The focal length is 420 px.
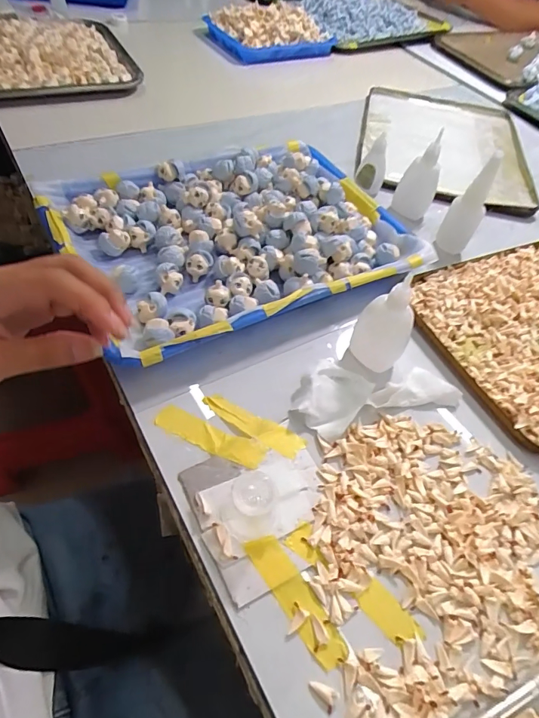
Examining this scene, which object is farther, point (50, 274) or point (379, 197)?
point (379, 197)

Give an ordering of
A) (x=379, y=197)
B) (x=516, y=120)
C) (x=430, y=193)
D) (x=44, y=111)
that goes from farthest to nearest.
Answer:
(x=516, y=120) > (x=44, y=111) > (x=379, y=197) > (x=430, y=193)

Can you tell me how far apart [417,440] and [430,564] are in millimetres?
88

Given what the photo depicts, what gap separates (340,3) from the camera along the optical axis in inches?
33.98

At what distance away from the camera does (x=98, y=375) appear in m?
0.936

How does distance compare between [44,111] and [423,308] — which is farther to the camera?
[44,111]

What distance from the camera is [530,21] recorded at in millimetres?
1052

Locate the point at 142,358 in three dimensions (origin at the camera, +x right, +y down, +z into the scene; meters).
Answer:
(-0.094, 0.000, 0.313)

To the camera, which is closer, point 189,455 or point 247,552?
point 247,552

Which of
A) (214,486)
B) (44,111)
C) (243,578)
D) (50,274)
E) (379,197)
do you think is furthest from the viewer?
(44,111)

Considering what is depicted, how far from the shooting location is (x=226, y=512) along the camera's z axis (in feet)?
0.901

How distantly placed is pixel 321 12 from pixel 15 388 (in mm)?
985

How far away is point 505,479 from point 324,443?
135mm

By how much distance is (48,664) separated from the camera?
0.999ft

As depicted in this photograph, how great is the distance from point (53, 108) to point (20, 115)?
44 millimetres

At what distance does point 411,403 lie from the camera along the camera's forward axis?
0.345 m

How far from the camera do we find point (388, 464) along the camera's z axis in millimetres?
307

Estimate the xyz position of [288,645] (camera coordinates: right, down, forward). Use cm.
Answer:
(1.1, 16.3, 23.9)

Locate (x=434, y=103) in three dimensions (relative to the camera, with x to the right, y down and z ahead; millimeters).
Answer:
(279, -433, 715)

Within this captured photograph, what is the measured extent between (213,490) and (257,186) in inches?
12.95

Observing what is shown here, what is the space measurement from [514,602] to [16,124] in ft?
2.448

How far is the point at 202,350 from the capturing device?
33.5cm

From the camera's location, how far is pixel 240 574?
25.6 centimetres
